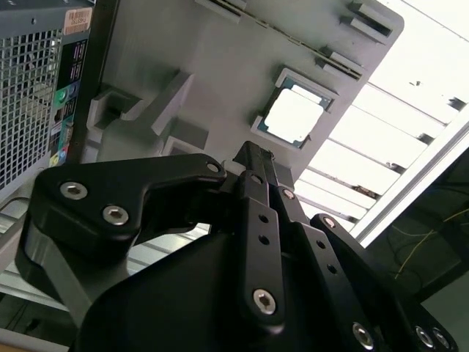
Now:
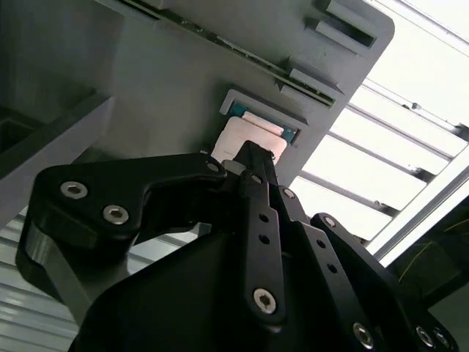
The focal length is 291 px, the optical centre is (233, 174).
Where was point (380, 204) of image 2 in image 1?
[391, 164]
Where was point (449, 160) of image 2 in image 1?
[445, 126]
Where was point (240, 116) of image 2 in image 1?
[290, 89]
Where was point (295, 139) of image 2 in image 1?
[329, 106]
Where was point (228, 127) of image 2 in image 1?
[280, 97]
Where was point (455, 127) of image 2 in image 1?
[449, 101]
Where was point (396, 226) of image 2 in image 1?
[403, 182]
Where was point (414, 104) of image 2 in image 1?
[418, 82]
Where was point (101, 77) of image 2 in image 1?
[186, 59]
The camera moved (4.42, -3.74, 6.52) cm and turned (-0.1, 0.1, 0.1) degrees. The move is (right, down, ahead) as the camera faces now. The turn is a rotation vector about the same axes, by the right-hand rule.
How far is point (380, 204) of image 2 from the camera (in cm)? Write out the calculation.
Match in image 1: (391, 164)
Lens distortion: small
With the camera's turn undone = (391, 164) rotated by (0.1, -0.1, -0.1) degrees = (390, 163)
Parallax in y = 163 - 204 = -41 px
Pixels from centre = 163 - 174 = -11 px
Depth = (focal length * move down - pixels from centre * move ahead) / parallax = (291 * (-3.74) - (-11) * 6.52) / (-41) = (-1088.34 - (-71.72)) / (-41) = -1016.62 / (-41) = 24.8 cm
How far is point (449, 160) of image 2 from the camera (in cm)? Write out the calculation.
Match in image 1: (445, 126)
Lens distortion: small
With the camera's turn undone = (445, 126) rotated by (0.1, -0.1, -0.1) degrees = (444, 125)
Parallax in y = 125 - 160 = -35 px
Pixels from centre = 125 - 174 = -49 px
Depth = (focal length * move down - pixels from centre * move ahead) / parallax = (291 * (-3.74) - (-49) * 6.52) / (-35) = (-1088.34 - (-319.48)) / (-35) = -768.86 / (-35) = 22.0 cm
